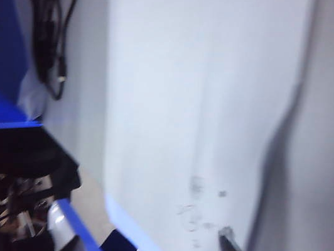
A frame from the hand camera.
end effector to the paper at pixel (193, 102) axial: 100 mm.
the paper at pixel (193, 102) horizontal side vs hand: Right.
